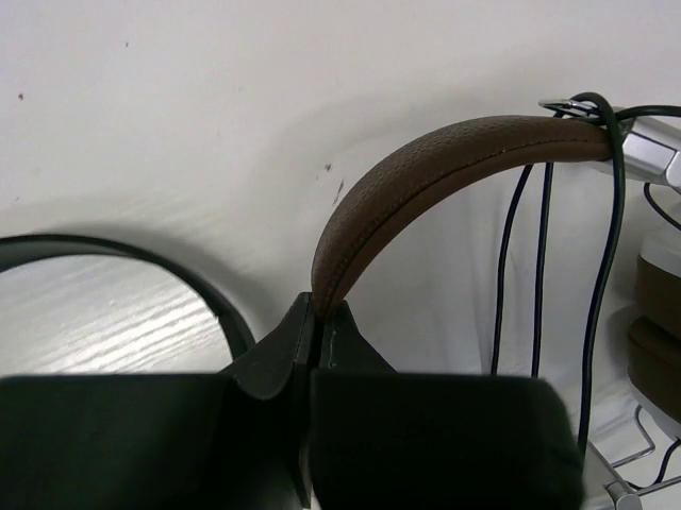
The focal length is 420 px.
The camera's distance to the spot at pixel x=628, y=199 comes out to 19 cm.
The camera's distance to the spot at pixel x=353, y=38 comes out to 18 cm.
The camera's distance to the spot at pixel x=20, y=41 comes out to 16 cm.
